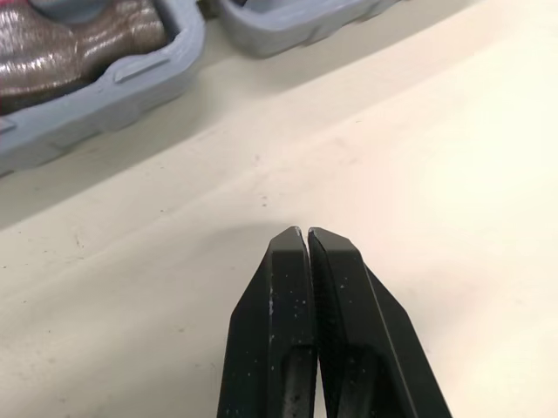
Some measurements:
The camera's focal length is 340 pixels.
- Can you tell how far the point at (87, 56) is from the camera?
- 9.1 centimeters
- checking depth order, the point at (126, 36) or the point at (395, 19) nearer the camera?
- The point at (126, 36)
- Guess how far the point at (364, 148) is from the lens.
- 12.4 centimeters
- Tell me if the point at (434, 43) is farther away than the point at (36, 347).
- Yes
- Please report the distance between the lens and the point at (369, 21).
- 13.2 centimeters
